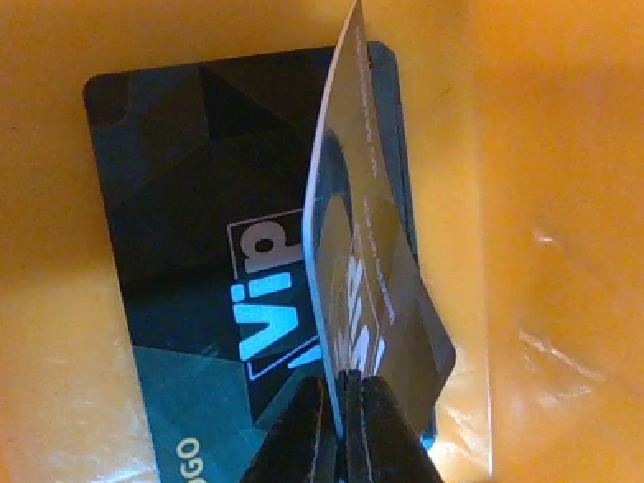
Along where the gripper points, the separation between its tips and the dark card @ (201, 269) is 0.027 meters.
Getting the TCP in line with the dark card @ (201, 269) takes 0.025 meters left and 0.007 meters up.
